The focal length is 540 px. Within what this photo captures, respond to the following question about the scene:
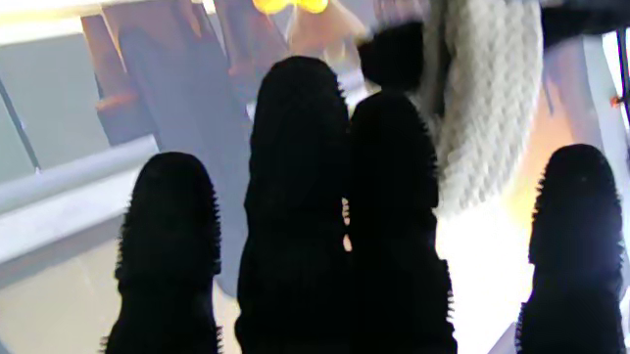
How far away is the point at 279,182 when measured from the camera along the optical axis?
0.101m

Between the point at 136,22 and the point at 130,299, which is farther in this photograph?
the point at 136,22

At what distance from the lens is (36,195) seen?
379mm

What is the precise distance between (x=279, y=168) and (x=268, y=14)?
44.0cm

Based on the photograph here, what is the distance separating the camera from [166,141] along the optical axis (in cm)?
43.7

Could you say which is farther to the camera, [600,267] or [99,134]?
[99,134]

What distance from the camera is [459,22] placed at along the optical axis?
12.4cm

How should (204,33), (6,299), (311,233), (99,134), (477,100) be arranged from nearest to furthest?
1. (311,233)
2. (477,100)
3. (6,299)
4. (99,134)
5. (204,33)

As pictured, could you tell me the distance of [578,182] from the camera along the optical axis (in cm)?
11.1

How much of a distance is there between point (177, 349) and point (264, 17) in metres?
0.447

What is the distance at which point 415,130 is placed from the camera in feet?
0.357

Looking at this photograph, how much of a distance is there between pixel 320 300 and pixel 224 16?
1.409 feet

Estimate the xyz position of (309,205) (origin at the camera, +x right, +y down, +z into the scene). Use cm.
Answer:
(-0.1, 0.5, 10.0)

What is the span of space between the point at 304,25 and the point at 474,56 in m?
0.437

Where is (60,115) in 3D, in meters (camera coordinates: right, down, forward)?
(-0.173, -0.042, 0.393)

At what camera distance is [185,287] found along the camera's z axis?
107mm

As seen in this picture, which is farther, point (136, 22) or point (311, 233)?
point (136, 22)

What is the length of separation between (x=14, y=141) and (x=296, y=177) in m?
0.336

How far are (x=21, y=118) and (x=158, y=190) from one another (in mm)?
316

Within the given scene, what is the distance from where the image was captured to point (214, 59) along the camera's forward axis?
18.57 inches

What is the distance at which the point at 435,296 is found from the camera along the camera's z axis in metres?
0.102

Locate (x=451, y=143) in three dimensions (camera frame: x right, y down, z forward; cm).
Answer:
(3.5, -0.9, 13.3)

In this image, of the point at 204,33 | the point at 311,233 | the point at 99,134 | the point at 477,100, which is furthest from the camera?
the point at 204,33
